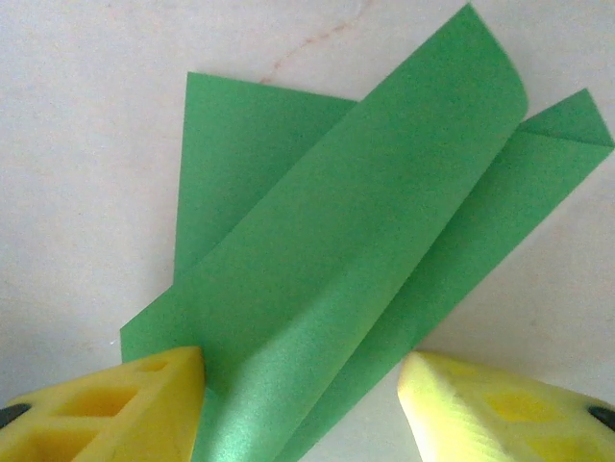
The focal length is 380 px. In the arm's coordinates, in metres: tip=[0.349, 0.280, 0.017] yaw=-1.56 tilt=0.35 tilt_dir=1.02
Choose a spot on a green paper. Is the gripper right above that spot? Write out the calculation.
Green paper: pixel (298, 283)
Where the gripper would land: (311, 366)
Error right in the picture ~ -0.002 m
Error up in the picture ~ 0.024 m
Picture right, in the arm's axes = (cos(yaw), sin(yaw)) = (cos(-1.56), sin(-1.56)) = (0.011, -1.000)
Picture up, in the arm's axes = (-sin(yaw), cos(yaw)) = (1.000, 0.011)
Move = error right * picture right + error up * picture up = -0.002 * (0.011, -1.000) + 0.024 * (1.000, 0.011) = (0.024, 0.002) m
Goal = tip + move = (0.349, 0.280) + (0.024, 0.002) = (0.373, 0.282) m
Distance to move = sqrt(0.024**2 + 0.002**2) = 0.024 m
Lined up (within 0.02 m)? 0.024 >= 0.02, so no
